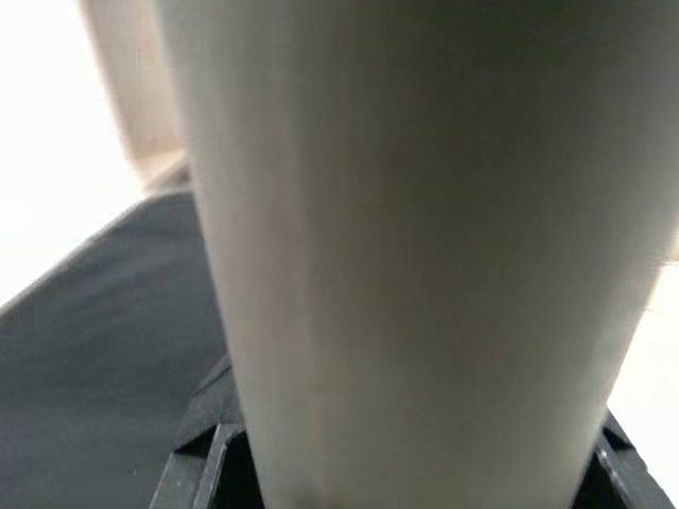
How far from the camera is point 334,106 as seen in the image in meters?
0.038

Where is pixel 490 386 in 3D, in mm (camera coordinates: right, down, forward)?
(18, 16, 50)

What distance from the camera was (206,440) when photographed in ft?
0.209

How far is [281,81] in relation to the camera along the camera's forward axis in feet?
0.125

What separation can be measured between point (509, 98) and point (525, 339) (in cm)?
2.7

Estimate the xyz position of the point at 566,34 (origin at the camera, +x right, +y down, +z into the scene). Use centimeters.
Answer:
(1.9, -1.8, 3.5)

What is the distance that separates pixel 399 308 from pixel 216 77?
3.0 cm

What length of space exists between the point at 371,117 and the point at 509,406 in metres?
0.039

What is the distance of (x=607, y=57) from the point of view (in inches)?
1.41

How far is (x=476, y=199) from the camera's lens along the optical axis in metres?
0.040

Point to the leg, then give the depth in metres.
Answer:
(424, 244), 0.042 metres

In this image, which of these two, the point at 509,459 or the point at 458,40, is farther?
the point at 509,459

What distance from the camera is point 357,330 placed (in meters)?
0.048

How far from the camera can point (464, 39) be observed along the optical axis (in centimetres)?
3.5

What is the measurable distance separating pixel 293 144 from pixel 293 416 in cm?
3.6

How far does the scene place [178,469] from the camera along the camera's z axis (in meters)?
0.061
